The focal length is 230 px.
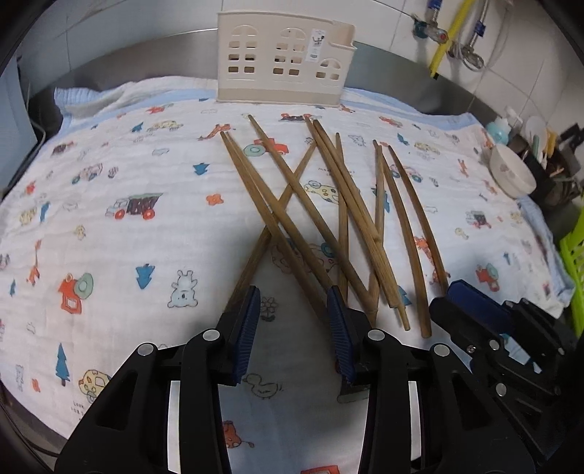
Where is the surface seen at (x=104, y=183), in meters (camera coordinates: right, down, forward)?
(-0.193, -0.054, 0.164)

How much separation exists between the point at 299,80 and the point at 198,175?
206 millimetres

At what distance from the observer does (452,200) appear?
0.229m

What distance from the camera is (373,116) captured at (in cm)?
32.0

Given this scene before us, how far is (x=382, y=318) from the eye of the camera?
136mm

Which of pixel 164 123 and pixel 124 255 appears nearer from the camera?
pixel 124 255

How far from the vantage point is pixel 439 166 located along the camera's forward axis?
26.9 centimetres

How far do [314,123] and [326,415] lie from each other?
283mm

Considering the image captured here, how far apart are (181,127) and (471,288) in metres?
0.326

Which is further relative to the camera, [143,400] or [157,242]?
[157,242]

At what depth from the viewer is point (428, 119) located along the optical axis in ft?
1.252

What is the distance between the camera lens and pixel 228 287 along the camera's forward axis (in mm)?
135

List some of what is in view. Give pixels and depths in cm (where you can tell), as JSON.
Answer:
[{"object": "green rack", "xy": [575, 263]}, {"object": "cream house-shaped utensil holder", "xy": [281, 66], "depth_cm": 24.0}, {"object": "printed cloth", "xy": [110, 237], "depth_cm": 13.6}, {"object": "white bowl", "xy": [511, 175]}]

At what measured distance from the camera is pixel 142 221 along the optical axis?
0.490 feet

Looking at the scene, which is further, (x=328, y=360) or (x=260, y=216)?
(x=260, y=216)

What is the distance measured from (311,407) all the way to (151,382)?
0.090m

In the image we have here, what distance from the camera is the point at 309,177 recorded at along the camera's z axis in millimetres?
202

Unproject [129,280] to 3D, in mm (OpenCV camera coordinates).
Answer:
(-114, 31, 123)
